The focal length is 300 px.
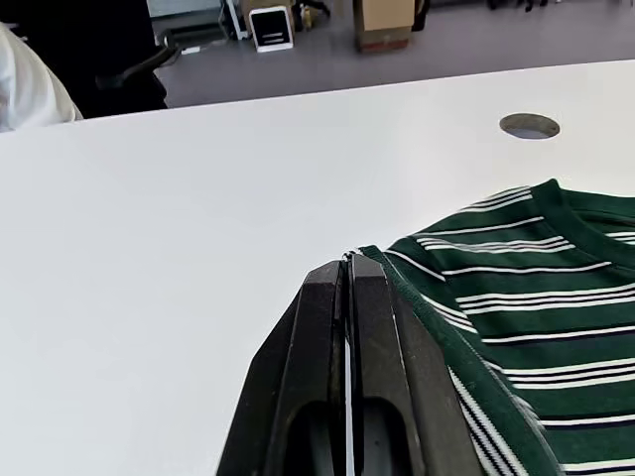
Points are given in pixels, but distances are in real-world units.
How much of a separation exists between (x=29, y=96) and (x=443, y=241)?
2.952 feet

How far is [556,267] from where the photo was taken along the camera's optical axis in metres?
0.19

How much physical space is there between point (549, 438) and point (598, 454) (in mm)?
21

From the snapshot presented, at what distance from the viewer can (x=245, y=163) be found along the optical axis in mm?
318

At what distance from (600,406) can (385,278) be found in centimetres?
14.3

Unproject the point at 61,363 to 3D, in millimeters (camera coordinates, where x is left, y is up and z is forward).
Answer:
(172, -70, 192)

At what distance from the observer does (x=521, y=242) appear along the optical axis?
0.676 ft

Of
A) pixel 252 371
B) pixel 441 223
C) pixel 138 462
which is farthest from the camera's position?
pixel 441 223

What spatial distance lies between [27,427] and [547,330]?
296 mm

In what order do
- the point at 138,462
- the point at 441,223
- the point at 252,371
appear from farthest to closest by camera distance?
the point at 441,223 > the point at 138,462 > the point at 252,371

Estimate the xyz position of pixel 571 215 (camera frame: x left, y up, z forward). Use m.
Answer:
(-0.168, 0.027, 0.208)

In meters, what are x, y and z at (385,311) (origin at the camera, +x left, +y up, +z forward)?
(-0.013, -0.013, 0.067)

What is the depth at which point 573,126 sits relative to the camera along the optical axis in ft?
1.01

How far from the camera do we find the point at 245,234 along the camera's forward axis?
9.94 inches

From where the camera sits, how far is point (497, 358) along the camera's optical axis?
0.514 ft

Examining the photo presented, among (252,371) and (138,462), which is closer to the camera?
(252,371)

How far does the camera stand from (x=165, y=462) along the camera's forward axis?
151mm

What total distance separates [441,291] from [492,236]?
0.214ft

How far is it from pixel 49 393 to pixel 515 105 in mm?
481

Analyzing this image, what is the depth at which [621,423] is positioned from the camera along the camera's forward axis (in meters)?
0.13

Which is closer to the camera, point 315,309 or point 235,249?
point 315,309

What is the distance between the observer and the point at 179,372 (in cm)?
18.0

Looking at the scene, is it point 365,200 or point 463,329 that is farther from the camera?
point 365,200
